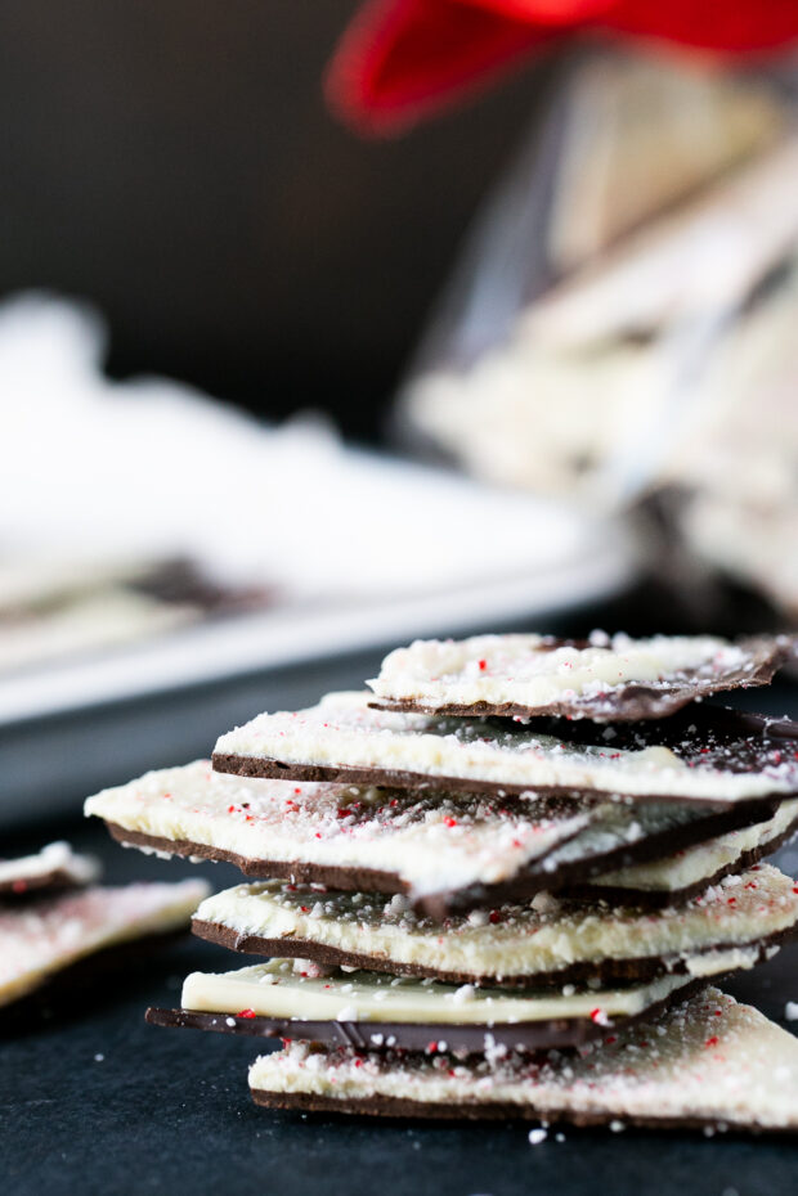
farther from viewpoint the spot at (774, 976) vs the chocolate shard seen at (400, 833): the spot at (774, 976)
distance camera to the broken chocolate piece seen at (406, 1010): 0.260 m
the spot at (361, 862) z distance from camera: 0.253 m
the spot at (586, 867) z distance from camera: 0.246 m
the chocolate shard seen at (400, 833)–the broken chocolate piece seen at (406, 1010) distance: 0.024 m
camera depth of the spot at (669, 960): 0.257 m
